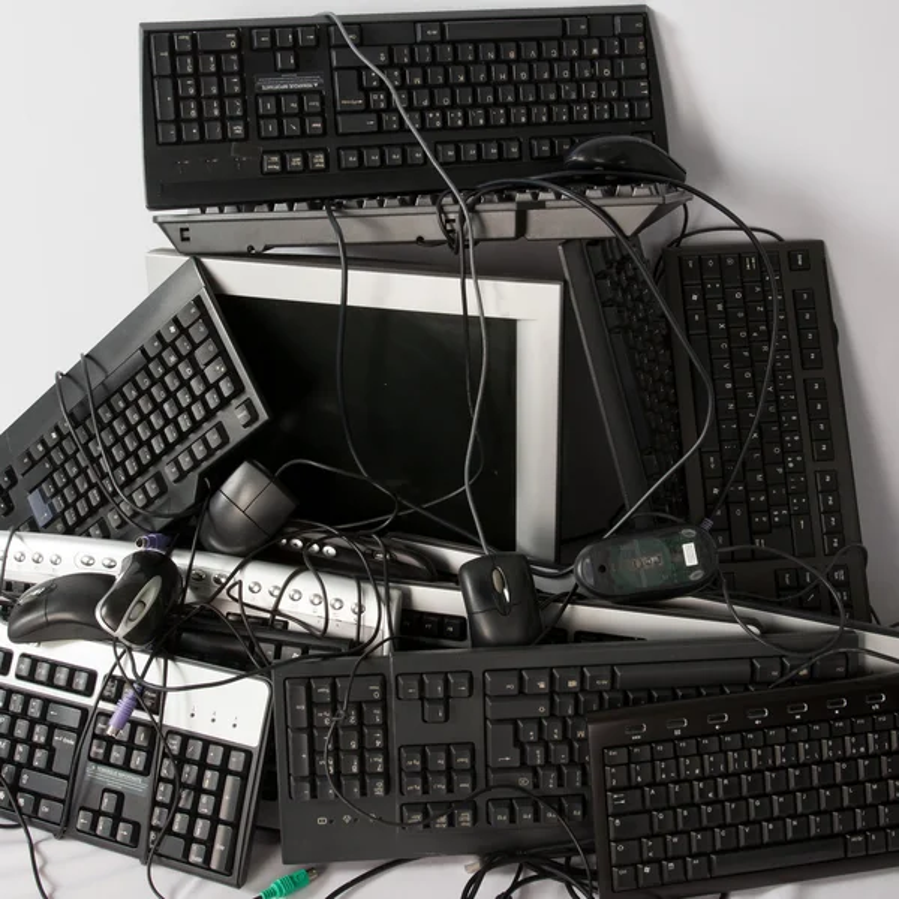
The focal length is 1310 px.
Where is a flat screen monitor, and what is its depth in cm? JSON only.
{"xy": [403, 390], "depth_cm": 106.8}
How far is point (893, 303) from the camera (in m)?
1.125
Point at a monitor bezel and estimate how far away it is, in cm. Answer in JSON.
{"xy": [435, 301], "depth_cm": 101.0}
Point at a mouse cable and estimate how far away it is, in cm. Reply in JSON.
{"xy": [472, 273], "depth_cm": 97.9}
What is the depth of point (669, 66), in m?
1.088
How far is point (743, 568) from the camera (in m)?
1.086
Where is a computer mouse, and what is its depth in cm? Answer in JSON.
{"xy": [648, 564], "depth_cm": 98.6}
